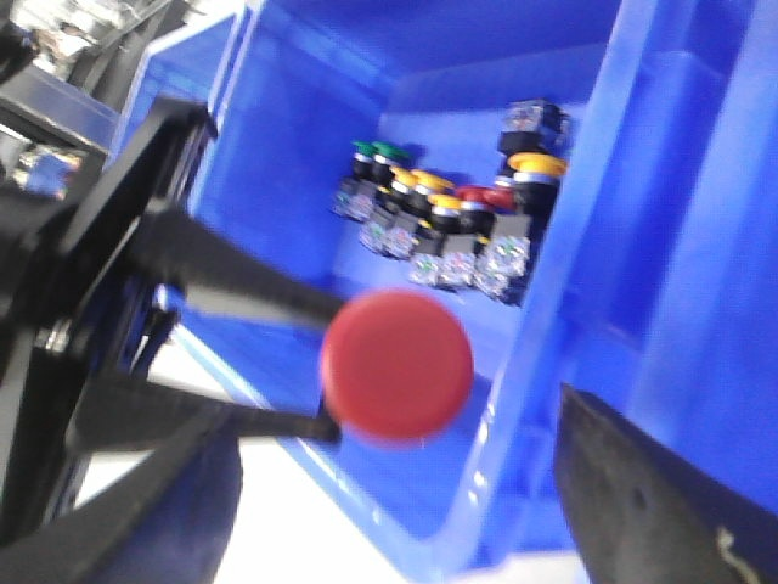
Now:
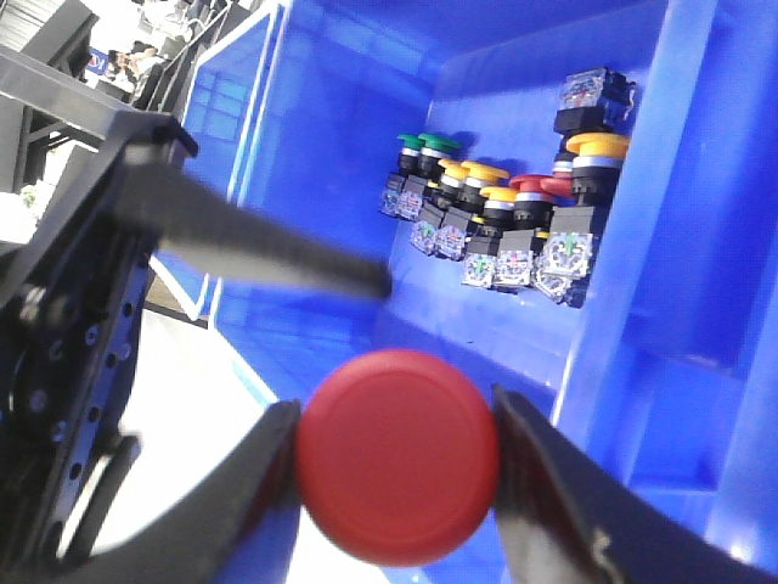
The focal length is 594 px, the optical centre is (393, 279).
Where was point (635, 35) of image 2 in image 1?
[570, 74]
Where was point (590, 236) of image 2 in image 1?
[527, 241]
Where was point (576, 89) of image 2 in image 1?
[517, 115]
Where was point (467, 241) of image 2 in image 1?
[414, 242]
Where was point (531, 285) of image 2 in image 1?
[472, 284]
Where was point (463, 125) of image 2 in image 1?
[413, 138]
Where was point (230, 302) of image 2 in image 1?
hidden
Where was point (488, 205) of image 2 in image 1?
[434, 211]
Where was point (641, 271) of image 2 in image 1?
[574, 258]
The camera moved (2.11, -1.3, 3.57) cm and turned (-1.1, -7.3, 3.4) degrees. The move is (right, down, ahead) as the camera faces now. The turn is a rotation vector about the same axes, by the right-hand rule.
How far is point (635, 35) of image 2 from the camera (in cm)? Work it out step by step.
In image 1: (570, 74)
Lens distortion: small
With the camera's turn undone = (570, 74) rotated by (1.1, 7.3, -3.4) degrees = (644, 38)
Parallax in x = 644 − 635 = 9 px, too small to triangulate
Depth ≈ 35.7 cm
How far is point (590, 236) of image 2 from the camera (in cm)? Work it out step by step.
In image 1: (527, 241)
Lens distortion: small
With the camera's turn undone = (527, 241) rotated by (1.1, 7.3, -3.4) degrees = (607, 217)
Parallax in y = 217 − 236 = -19 px
Pixels from centre = 217 − 279 = -62 px
Depth = (focal length × move down − pixels from centre × move ahead) ÷ parallax = (594 × (-1.3) − (-62) × 3.57) ÷ (-19) = (-772.2 − (-221.34)) ÷ (-19) = -550.86 ÷ (-19) = 29.0 cm
